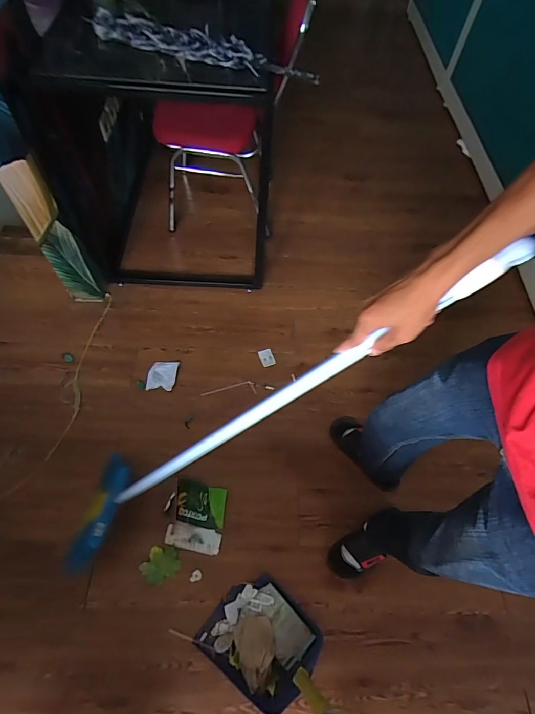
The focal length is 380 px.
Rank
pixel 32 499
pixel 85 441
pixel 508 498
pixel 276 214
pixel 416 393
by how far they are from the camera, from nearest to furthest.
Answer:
pixel 508 498, pixel 416 393, pixel 32 499, pixel 85 441, pixel 276 214

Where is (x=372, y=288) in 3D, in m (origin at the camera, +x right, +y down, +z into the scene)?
(0.466, -0.303, 1.704)

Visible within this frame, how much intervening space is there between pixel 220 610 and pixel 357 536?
447 millimetres

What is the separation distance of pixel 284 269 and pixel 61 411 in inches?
42.16

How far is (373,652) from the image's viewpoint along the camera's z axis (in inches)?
42.11

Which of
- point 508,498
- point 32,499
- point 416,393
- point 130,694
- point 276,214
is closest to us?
point 508,498

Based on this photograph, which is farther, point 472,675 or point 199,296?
point 199,296

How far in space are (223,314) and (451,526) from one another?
3.796ft

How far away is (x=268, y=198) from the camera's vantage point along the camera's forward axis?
1.853m

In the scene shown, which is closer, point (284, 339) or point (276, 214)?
point (284, 339)

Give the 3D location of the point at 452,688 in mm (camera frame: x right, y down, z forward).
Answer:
(500, 893, 1036)

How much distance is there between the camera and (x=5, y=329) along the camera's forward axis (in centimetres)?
150.6

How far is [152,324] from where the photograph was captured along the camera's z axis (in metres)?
1.549

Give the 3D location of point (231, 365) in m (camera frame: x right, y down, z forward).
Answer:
(-0.138, 0.035, 1.488)

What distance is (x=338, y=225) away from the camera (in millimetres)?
1928

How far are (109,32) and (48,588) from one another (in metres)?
1.582

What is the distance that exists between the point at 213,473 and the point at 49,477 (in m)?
0.508

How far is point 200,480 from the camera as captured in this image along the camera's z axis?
124.6 cm

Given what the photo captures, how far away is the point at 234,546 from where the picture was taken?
117.5 centimetres

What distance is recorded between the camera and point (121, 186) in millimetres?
1790

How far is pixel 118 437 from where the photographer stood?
1.323 metres

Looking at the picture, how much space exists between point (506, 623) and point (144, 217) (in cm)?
212.1

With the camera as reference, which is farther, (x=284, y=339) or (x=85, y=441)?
(x=284, y=339)
